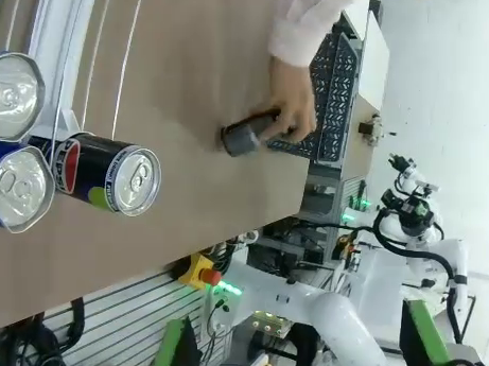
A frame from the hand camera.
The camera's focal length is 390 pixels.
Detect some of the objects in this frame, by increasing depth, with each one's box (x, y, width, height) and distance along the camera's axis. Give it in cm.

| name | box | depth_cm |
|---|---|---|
| black soda can | [29, 133, 132, 83] | 26.4 |
| red emergency stop button | [199, 268, 23, 17] | 87.0 |

